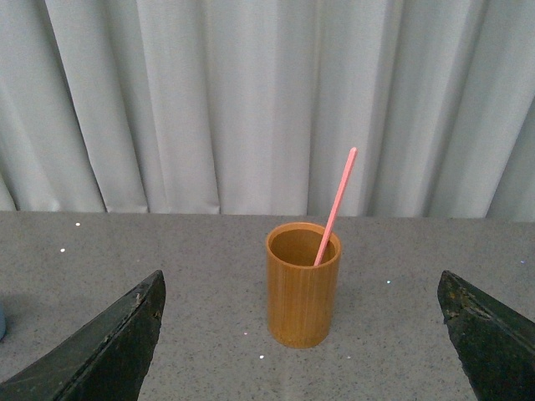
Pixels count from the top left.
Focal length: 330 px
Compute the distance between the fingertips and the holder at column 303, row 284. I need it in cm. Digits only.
25.2
